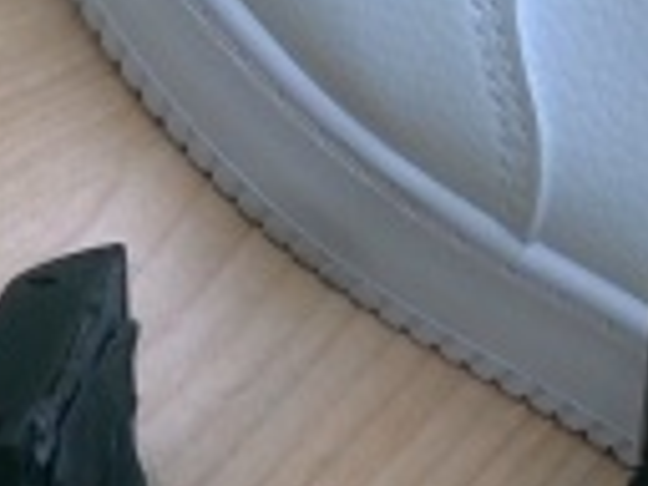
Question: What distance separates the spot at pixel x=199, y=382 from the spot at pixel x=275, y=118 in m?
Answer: 0.037 metres

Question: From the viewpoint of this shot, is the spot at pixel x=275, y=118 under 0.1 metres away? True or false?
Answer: false

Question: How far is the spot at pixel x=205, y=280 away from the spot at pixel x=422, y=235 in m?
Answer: 0.033 metres

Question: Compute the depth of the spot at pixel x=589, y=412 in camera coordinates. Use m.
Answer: 0.157 metres

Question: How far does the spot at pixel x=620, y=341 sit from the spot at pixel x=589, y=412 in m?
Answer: 0.019 metres

